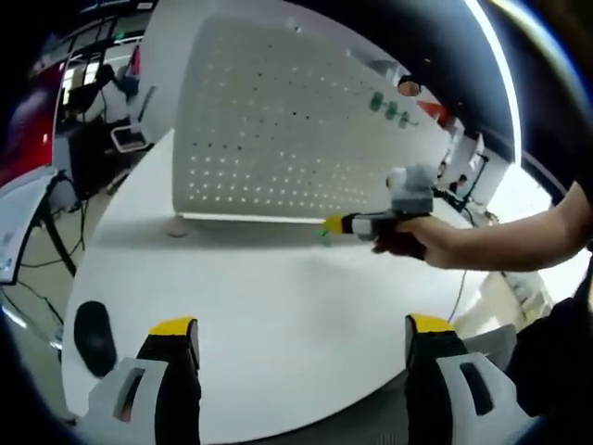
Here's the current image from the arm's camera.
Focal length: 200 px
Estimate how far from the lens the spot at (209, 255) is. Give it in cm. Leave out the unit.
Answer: 30.4
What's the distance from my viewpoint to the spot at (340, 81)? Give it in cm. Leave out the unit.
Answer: 27.0
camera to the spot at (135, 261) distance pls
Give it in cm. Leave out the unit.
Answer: 23.2
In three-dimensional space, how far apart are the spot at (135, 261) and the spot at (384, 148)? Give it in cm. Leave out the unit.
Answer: 54.6
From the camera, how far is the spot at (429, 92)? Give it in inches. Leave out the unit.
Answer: 105.3
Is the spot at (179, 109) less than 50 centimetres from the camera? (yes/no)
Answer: Yes.
